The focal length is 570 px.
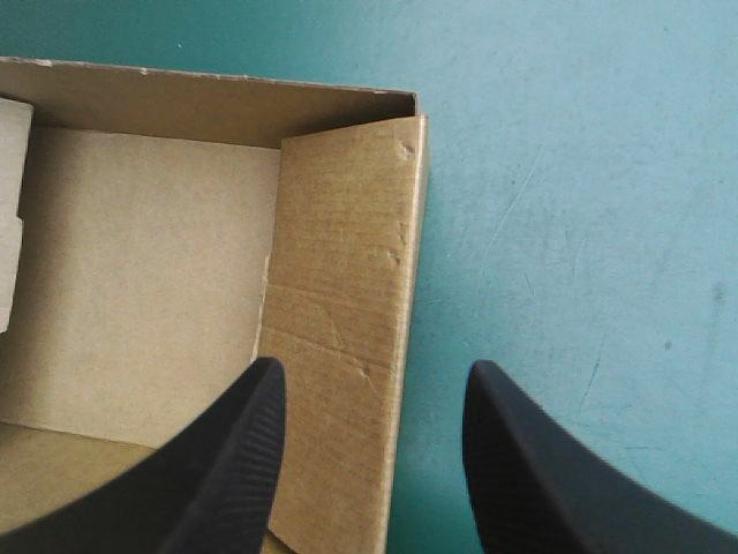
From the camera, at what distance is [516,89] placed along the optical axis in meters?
0.324

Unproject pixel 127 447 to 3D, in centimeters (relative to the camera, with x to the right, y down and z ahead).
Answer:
(-13.0, 10.7, 31.2)

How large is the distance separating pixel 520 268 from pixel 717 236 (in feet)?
0.338

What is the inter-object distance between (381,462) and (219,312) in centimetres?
14.6

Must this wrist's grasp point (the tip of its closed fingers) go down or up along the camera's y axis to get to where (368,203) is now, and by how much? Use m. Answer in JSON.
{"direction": "up", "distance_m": 0.051}

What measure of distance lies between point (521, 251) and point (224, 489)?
0.859ft

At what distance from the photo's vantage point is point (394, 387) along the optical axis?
0.683 ft

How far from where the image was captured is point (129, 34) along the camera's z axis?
0.353 m

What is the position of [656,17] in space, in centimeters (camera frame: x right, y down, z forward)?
(16.0, -12.9, 31.8)

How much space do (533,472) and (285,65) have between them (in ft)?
1.001

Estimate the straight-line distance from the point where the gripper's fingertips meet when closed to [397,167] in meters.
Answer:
0.119

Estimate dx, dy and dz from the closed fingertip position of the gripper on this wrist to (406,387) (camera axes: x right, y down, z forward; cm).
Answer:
(2.0, 4.4, 19.3)

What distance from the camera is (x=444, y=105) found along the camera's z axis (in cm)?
32.8

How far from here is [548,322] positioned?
1.017 feet

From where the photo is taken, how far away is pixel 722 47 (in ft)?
1.026

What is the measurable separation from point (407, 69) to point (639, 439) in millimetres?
237

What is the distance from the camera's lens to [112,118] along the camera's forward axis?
299mm

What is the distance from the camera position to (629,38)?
1.047 feet

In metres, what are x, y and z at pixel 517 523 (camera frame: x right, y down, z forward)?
(0.022, 0.040, 0.085)

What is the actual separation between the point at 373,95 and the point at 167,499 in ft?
0.599

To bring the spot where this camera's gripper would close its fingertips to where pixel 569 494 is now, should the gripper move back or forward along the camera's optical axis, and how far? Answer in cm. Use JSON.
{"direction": "back", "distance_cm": 5.0}

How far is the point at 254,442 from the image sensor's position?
9.4 cm
